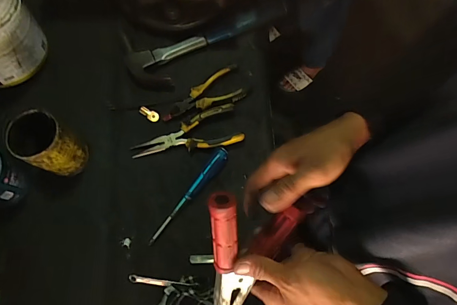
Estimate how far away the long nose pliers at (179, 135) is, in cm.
58.8
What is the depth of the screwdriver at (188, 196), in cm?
56.0
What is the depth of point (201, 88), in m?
0.607
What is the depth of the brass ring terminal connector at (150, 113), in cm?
61.6
